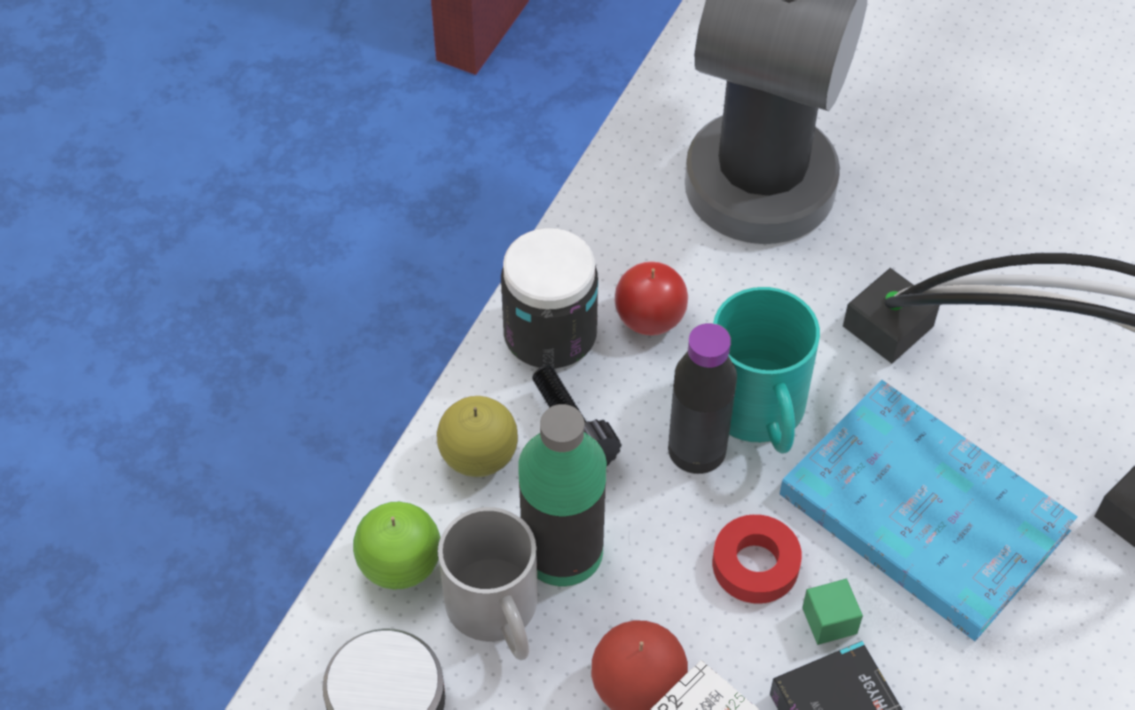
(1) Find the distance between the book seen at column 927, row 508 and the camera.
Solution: Roughly 1.33 metres.
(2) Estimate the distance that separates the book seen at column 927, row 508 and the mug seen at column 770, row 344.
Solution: Roughly 0.18 metres.
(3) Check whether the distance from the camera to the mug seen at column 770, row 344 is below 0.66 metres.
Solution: No.
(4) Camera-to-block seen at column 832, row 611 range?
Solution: Roughly 1.27 metres.
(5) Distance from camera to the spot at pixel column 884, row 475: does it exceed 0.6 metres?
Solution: Yes.
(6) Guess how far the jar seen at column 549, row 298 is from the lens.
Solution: Roughly 1.35 metres.
